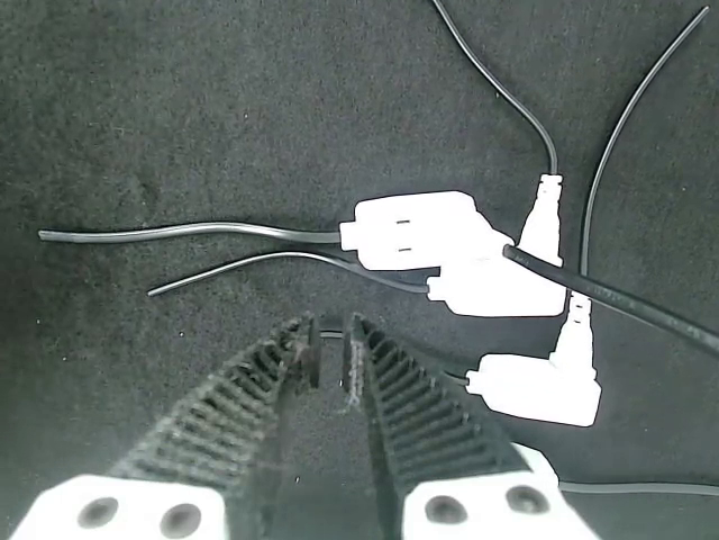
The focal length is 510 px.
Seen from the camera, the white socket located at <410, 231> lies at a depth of 0.22 m.
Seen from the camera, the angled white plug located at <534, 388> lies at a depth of 0.25 m.
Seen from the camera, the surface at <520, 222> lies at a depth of 0.24 m.
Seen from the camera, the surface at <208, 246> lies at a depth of 0.24 m.
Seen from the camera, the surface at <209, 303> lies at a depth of 0.24 m.
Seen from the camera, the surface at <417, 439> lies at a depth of 0.09 m.
